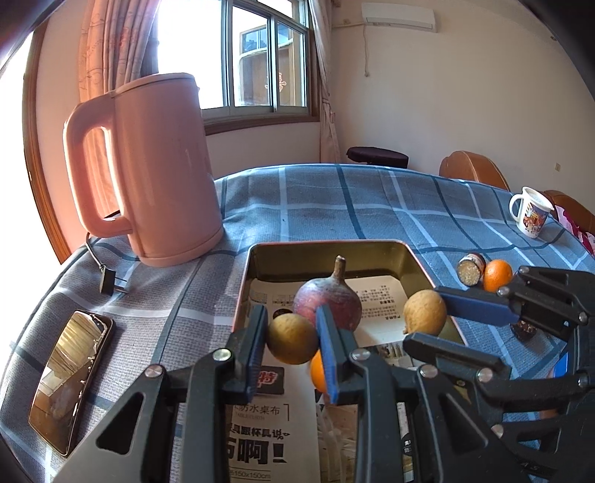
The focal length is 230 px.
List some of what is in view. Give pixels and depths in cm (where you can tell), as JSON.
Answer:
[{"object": "stem", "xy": [327, 302]}, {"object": "cut dark fruit", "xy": [470, 269], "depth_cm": 20.1}, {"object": "metal tray", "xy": [327, 246], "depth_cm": 20.6}, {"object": "mug", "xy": [530, 212]}, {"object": "phone", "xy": [69, 379]}, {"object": "tan round fruit", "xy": [293, 338], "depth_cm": 9.9}]

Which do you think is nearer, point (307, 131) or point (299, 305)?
point (299, 305)

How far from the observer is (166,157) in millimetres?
208

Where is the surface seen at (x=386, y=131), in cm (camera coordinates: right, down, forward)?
(104.3, -134.2, 206.1)

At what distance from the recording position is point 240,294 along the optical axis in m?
0.150

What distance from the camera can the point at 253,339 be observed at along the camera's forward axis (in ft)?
0.293

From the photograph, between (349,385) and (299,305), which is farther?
(299,305)

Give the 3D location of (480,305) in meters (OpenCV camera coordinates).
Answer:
(0.103, 0.028, 0.089)

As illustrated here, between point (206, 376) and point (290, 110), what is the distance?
2.132 m

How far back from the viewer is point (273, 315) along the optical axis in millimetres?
188

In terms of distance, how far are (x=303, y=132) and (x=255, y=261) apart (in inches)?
80.81

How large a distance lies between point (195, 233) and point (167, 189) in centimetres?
6.5

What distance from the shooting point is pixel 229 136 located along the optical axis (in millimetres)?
1177

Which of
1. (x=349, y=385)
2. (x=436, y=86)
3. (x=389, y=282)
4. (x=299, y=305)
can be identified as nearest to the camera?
(x=349, y=385)

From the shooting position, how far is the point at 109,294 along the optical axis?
0.186 metres

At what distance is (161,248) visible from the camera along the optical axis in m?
0.245

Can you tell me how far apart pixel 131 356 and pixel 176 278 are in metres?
0.108

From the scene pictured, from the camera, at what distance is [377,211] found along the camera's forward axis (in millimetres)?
336
